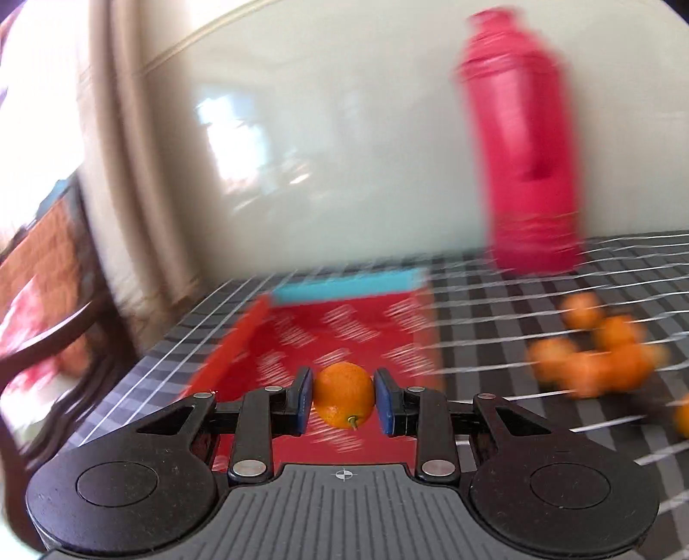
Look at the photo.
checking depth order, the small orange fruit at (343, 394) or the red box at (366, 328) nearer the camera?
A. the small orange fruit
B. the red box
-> A
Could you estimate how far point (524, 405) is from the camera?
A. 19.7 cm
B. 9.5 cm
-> A
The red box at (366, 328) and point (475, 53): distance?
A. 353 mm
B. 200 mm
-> A
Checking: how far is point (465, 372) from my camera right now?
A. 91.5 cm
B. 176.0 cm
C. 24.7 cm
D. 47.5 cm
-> C
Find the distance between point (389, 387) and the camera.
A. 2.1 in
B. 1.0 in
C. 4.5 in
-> C
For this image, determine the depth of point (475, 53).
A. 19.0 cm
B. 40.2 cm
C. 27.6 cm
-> C
